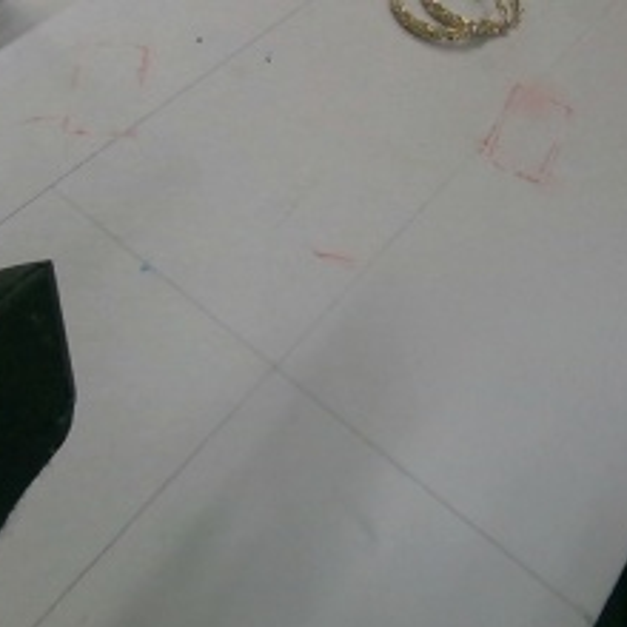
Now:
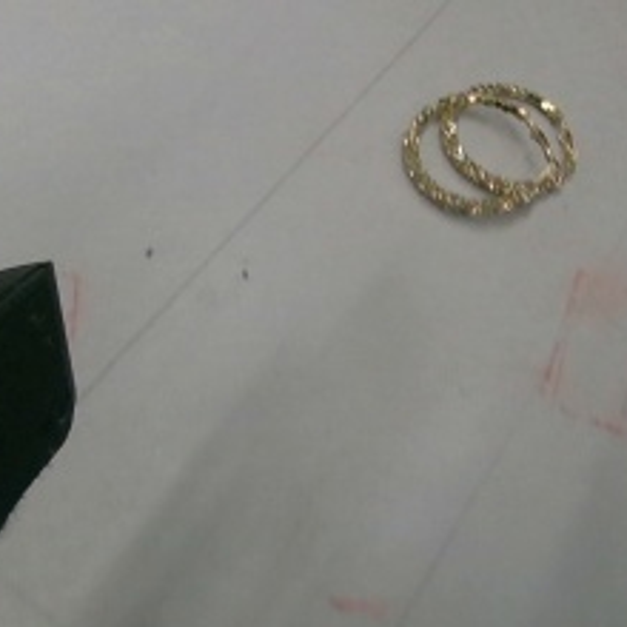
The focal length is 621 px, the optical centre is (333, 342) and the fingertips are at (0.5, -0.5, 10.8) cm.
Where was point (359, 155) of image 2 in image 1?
out of view
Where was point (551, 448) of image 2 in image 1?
[484, 186]
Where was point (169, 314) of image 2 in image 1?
[211, 78]
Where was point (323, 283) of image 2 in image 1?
[324, 70]
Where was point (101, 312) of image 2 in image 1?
[162, 71]
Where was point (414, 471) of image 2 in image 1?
[381, 187]
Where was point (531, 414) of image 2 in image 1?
[471, 164]
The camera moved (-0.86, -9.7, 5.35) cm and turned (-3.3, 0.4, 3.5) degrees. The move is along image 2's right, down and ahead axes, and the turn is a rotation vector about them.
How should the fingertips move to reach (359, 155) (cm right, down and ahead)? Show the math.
Match in image 1: out of view, so can't triangulate
Depth by eye ≈ 18.6 cm
Right of the camera = (x - centre x) * depth / focal length = (359 - 333) * 18.6 / 621 = 0.8 cm
Down from the camera = (y - centre y) * depth / focal length = (155 - 342) * 18.6 / 621 = -5.6 cm
Offset = (right, down, depth) - fingertips = (0.8, -5.6, 18.6) - (0.5, -0.5, 10.8) = (0.3, -5.1, 7.8) cm
Would closing now pinch that exact spot? no
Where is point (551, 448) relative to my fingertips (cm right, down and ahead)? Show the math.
Match in image 1: (484, 186)
Lens distortion: small
With the camera's turn undone = (484, 186) rotated by (3.3, -0.4, -3.5) degrees = (471, 139)
Disparity in y = 139 - 448 = -309 px
Pixels from centre = 139 - 342 = -203 px
Depth = (focal length * move down - pixels from centre * move ahead) / disparity = (621 * (-9.7) - (-203) * 5.35) / (-309) = (-6023.7 - (-1086.05)) / (-309) = -4937.65 / (-309) = 16.0 cm
Right of the camera = (x - centre x) * depth / focal length = (551 - 333) * 16.0 / 621 = 5.6 cm
Down from the camera = (y - centre y) * depth / focal length = (448 - 342) * 16.0 / 621 = 2.7 cm
Offset = (right, down, depth) - fingertips = (5.6, 2.7, 16.0) - (0.5, -0.5, 10.8) = (5.1, 3.2, 5.2) cm
Would closing now pinch that exact spot? no
